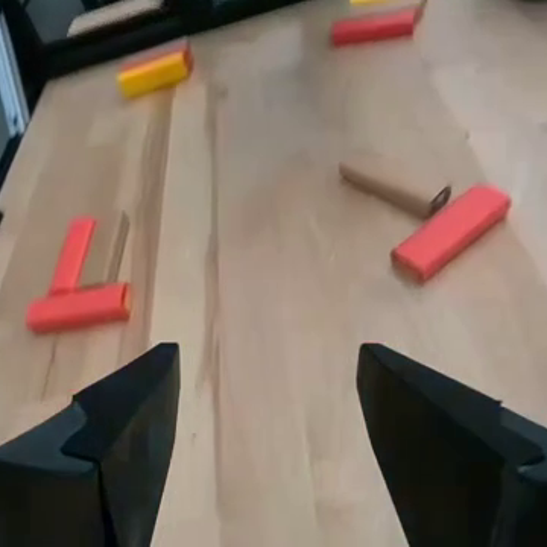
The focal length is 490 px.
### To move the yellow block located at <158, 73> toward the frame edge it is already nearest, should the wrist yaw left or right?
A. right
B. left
A

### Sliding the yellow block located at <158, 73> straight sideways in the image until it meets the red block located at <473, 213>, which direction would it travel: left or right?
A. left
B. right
B

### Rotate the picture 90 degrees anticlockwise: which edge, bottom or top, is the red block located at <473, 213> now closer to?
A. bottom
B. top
B

